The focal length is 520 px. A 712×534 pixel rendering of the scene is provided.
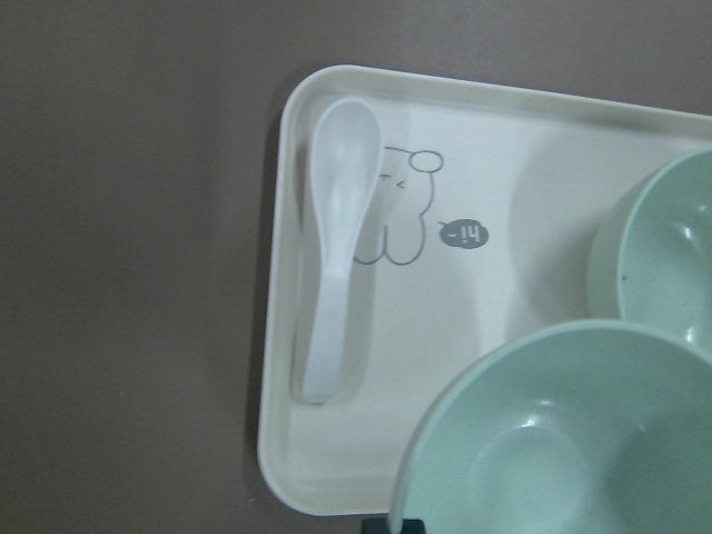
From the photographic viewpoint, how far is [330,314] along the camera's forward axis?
249mm

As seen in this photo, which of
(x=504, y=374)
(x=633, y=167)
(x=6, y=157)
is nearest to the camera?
(x=504, y=374)

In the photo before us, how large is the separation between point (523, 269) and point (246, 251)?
153mm

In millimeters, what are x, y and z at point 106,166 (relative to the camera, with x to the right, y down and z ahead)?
(-119, -49, 246)

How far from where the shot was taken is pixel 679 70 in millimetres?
325

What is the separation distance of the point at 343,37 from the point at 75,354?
0.21 m

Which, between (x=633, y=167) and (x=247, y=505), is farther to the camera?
(x=633, y=167)

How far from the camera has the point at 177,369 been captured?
0.25 m

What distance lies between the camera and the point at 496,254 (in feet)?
0.95

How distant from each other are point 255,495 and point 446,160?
20.1cm

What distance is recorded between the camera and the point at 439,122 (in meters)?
0.29

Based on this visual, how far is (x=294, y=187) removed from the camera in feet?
0.87

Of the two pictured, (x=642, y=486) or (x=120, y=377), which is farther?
(x=120, y=377)

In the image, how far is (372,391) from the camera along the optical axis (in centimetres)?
26.9

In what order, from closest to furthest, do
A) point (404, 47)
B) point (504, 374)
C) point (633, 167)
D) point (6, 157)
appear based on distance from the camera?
point (504, 374) → point (6, 157) → point (404, 47) → point (633, 167)

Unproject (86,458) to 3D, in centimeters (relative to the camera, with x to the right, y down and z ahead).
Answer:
(-12.5, 8.7, 23.8)

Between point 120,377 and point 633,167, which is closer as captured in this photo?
point 120,377

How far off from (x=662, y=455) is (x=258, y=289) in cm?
18.8

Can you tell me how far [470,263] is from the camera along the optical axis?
28.5cm

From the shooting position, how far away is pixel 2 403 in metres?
0.23

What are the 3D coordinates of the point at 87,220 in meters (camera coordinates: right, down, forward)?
(-0.127, -0.023, 0.243)

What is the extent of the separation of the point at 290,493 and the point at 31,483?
11.7cm

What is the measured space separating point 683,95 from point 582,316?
0.521 feet
